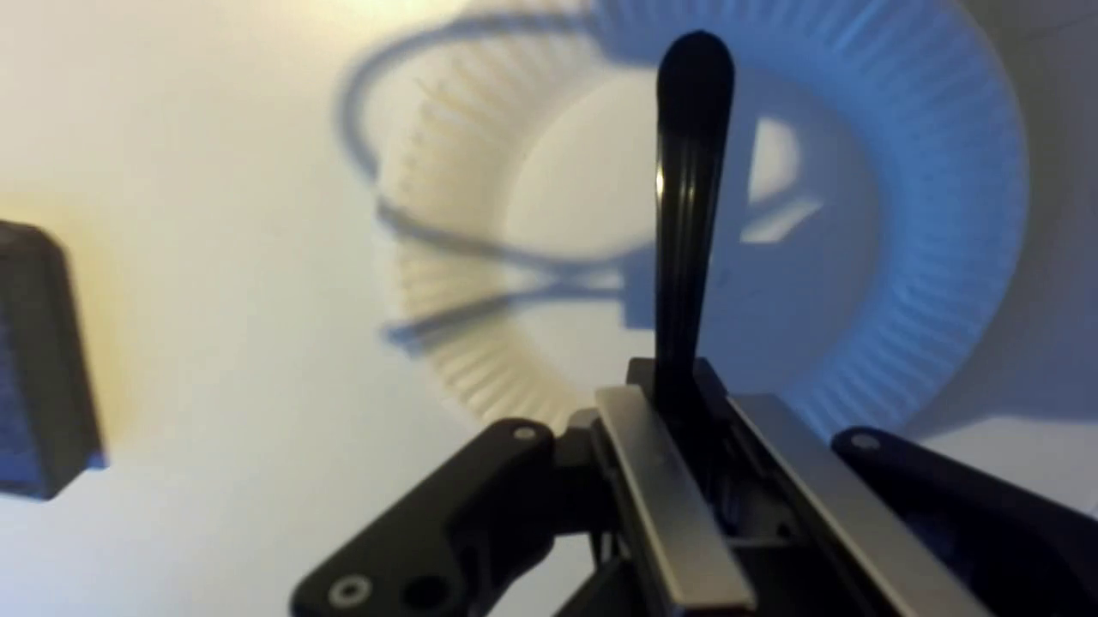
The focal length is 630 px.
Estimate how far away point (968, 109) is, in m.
0.197
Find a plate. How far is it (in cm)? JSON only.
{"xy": [875, 189], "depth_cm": 21.7}
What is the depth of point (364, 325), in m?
0.262
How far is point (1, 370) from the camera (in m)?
0.248
